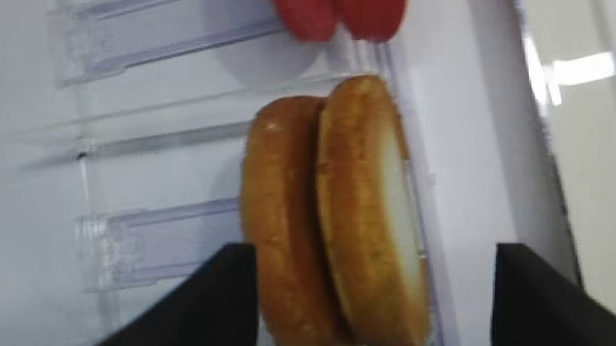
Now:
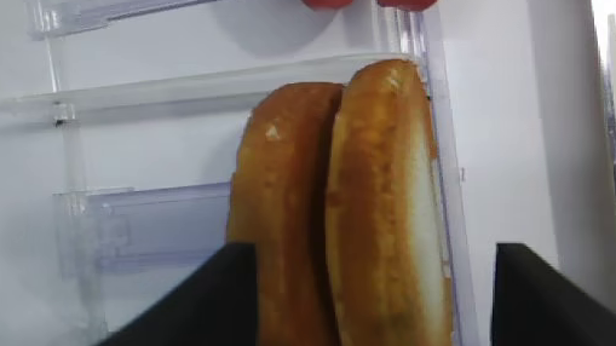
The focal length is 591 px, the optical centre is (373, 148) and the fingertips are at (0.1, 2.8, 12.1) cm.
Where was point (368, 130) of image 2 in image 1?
[346, 118]
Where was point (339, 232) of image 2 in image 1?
[328, 192]
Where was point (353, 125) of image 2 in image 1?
[335, 116]
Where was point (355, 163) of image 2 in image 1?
[338, 141]
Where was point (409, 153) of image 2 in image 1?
[380, 136]
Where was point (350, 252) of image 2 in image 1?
[337, 205]
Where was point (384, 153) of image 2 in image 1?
[359, 132]
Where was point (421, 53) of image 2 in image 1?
[391, 76]
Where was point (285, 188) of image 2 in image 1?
[284, 164]
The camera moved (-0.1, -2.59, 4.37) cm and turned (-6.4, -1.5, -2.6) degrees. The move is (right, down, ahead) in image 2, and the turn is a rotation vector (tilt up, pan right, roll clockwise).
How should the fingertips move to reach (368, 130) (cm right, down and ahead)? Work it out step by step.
Same point in image 1: (346, 118)
Lens distortion: small
Without the rotation = (346, 118) rotated by (6.4, 1.5, 2.6) degrees = (364, 50)
Shift in y = 50 - 130 = -80 px
Pixels from centre = 50 - 148 = -98 px
Depth = (focal length · move down - pixels from centre · move ahead) / shift = (591 · (-2.59) - (-98) · 4.37) / (-80) = (-1530.69 - (-428.26)) / (-80) = -1102.43 / (-80) = 13.8 cm
Right of the camera = (x - centre x) · depth / focal length = (368 - 373) · 13.8 / 591 = -0.1 cm
Down from the camera = (y - centre y) · depth / focal length = (130 - 148) · 13.8 / 591 = -0.4 cm
From the fingertips = (right, down, depth) - fingertips = (-0.1, -0.4, 13.8) - (0.1, 2.8, 12.1) = (-0.2, -3.2, 1.7) cm
Between the fingers? no
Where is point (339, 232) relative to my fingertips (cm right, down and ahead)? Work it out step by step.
Same point in image 1: (328, 192)
Lens distortion: small
Without the rotation = (328, 192) rotated by (6.4, 1.5, 2.6) degrees = (343, 124)
Shift in y = 124 - 232 = -108 px
Pixels from centre = 124 - 148 = -24 px
Depth = (focal length · move down - pixels from centre · move ahead) / shift = (591 · (-2.59) - (-24) · 4.37) / (-108) = (-1530.69 - (-104.88)) / (-108) = -1425.81 / (-108) = 13.2 cm
Right of the camera = (x - centre x) · depth / focal length = (339 - 373) · 13.2 / 591 = -0.8 cm
Down from the camera = (y - centre y) · depth / focal length = (232 - 148) · 13.2 / 591 = 1.9 cm
From the fingertips = (right, down, depth) - fingertips = (-0.8, 1.9, 13.2) - (0.1, 2.8, 12.1) = (-0.9, -0.9, 1.1) cm
Between the fingers? maybe
